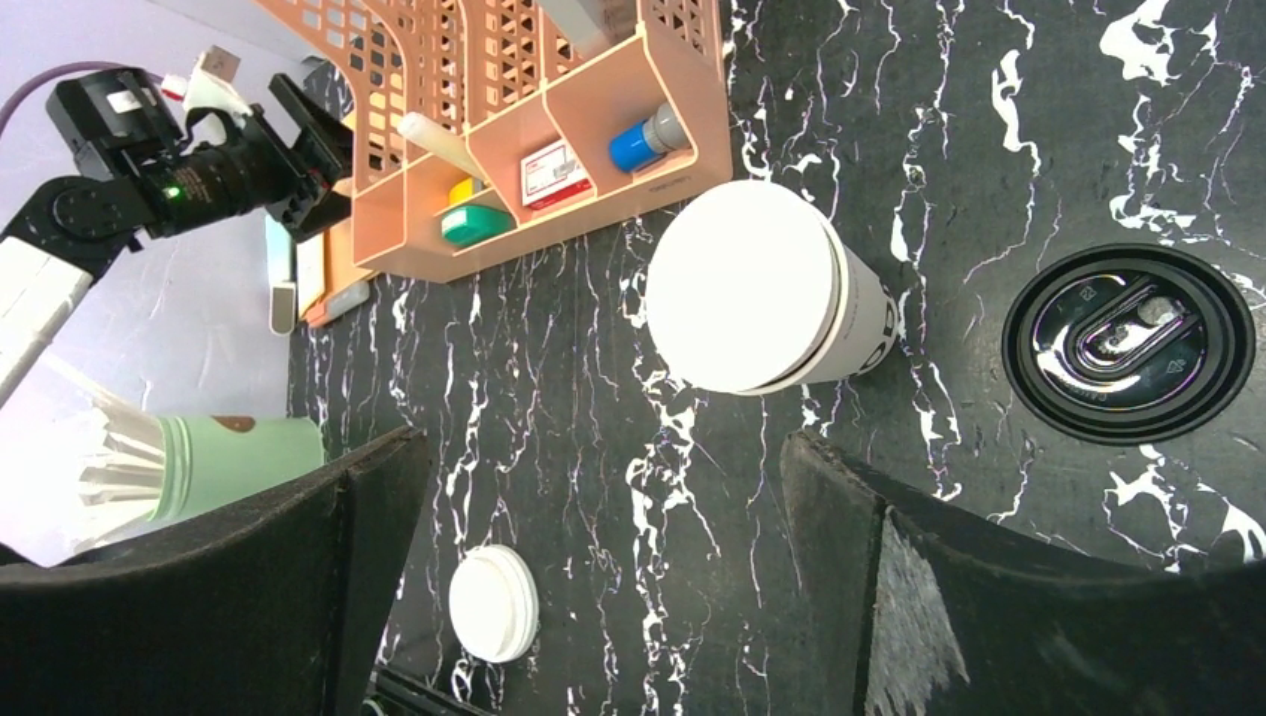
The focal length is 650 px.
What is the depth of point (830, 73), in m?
0.39
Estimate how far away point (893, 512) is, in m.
0.09
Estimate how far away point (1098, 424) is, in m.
0.28
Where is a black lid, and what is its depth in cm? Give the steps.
Pixel: (1127, 328)
Opposite edges: (1128, 245), (1128, 443)
Span in pixels = 443 - 245 = 198 px
True span ≈ 8.7 cm
Distance = focal length × true span / span in pixels = 650 × 8.7 / 198 = 28.6 cm
